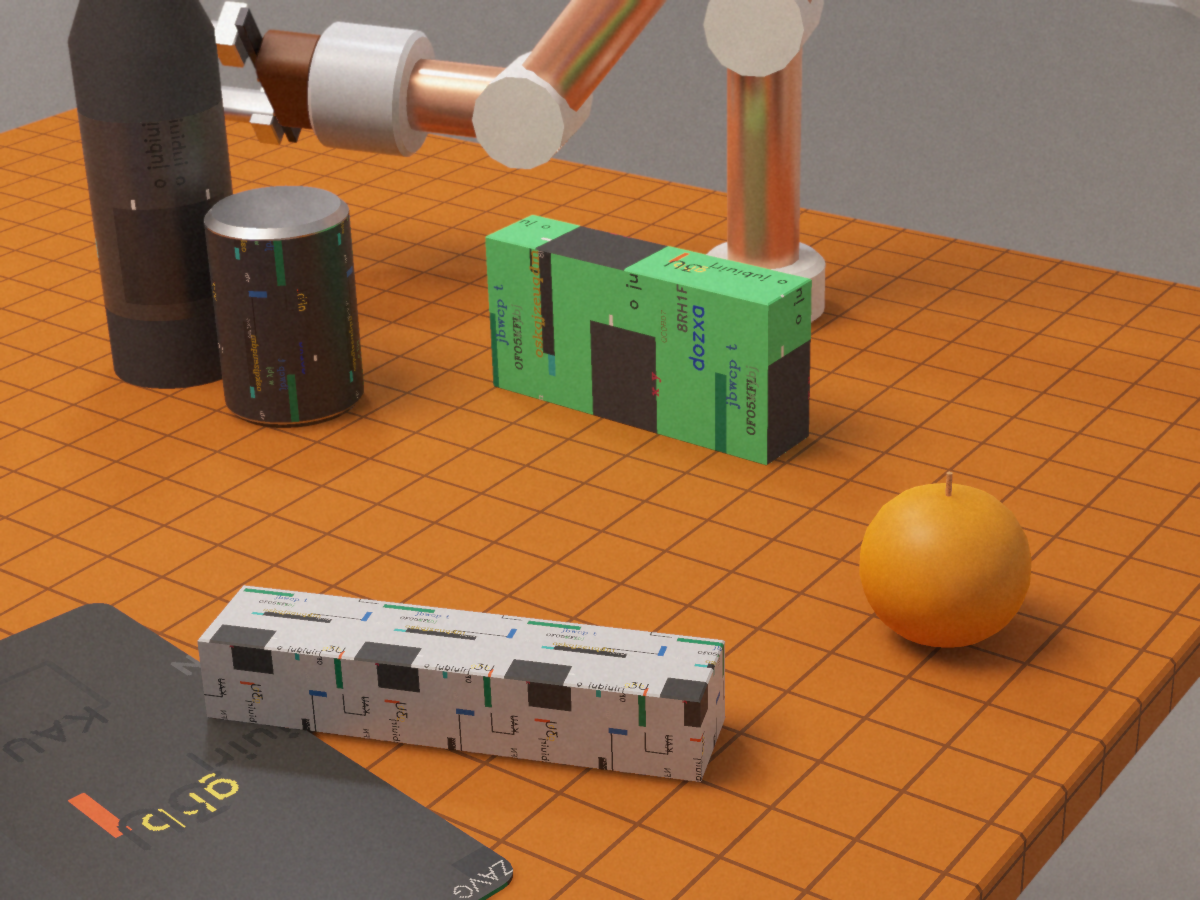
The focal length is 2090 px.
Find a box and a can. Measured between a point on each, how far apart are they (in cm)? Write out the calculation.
Box: at (467, 681), depth ~ 80.0 cm
Can: at (285, 305), depth ~ 105.8 cm
Gap in the image plane ~ 19.4 cm
Depth gap = 105.8 - 80.0 = 25.8 cm
Total distance = sqrt(gap in the image plane**2 + depth gap**2) = sqrt(19.4**2 + 25.8**2) = 32.3 cm
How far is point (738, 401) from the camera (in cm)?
103.1
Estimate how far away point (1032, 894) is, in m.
2.033
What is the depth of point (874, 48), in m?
4.784
